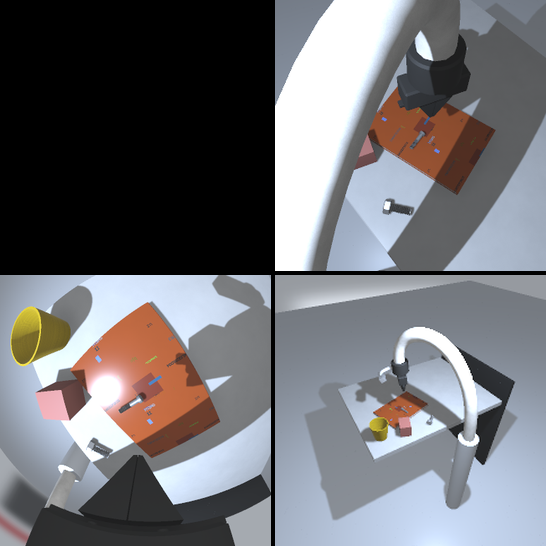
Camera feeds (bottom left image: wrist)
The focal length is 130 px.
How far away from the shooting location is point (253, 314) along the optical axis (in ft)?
0.334

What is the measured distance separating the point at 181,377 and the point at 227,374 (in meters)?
0.089

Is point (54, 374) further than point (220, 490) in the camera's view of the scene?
No

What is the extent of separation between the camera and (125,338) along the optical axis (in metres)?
0.158

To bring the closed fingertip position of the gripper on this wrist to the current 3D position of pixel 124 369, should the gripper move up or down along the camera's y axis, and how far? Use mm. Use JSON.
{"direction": "up", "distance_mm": 102}

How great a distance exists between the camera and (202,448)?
0.248m

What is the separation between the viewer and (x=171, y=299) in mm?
129

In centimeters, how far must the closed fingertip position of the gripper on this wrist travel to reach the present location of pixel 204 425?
16.1

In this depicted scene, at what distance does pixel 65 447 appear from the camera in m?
1.243

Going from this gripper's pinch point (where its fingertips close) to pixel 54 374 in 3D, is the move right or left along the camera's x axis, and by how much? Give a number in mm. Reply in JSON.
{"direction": "left", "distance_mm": 164}

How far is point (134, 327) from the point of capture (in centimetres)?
14.8

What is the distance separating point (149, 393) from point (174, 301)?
0.152 m

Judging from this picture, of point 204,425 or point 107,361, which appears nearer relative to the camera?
point 107,361

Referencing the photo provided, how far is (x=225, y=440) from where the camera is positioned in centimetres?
23.0

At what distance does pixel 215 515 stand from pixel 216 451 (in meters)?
0.332

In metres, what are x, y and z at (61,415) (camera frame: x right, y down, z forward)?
(-0.117, 0.008, 0.176)

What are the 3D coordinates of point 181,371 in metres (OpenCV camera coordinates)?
(0.066, -0.058, 0.169)

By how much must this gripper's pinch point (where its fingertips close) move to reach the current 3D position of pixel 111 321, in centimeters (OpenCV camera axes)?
(-4.3, -17.7, 5.2)

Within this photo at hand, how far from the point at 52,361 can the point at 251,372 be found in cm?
38.2

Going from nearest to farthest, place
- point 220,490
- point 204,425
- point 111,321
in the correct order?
point 111,321 → point 204,425 → point 220,490

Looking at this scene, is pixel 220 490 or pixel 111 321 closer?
pixel 111 321

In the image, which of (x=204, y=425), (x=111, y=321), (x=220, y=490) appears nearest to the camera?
(x=111, y=321)

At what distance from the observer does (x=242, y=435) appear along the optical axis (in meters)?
0.219

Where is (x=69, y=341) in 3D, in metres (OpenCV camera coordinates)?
(-0.119, -0.119, 0.177)

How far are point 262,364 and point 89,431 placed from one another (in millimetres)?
390

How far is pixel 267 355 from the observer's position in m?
0.129

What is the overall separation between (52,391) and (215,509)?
624 mm
